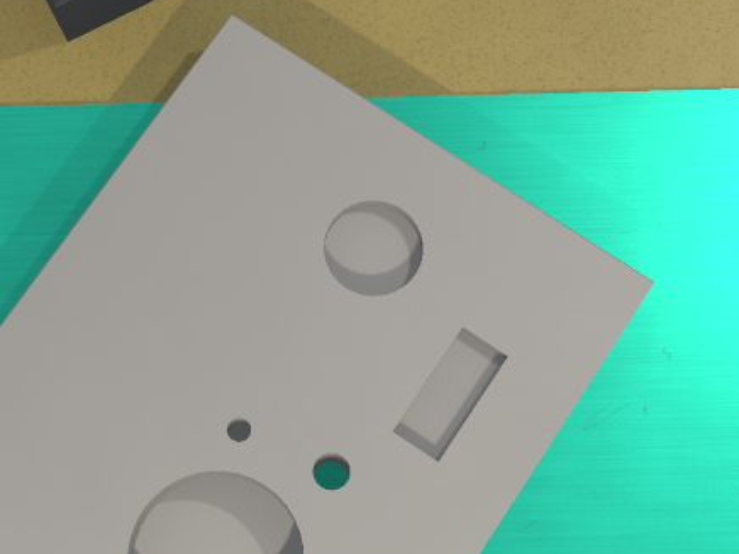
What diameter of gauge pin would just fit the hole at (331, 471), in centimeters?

1.0 cm

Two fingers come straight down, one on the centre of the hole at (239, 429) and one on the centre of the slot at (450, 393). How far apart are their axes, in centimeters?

6.0 cm

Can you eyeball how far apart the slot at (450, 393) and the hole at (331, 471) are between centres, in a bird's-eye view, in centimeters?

4.0 cm

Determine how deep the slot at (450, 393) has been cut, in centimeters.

0.4 cm

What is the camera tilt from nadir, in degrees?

15°

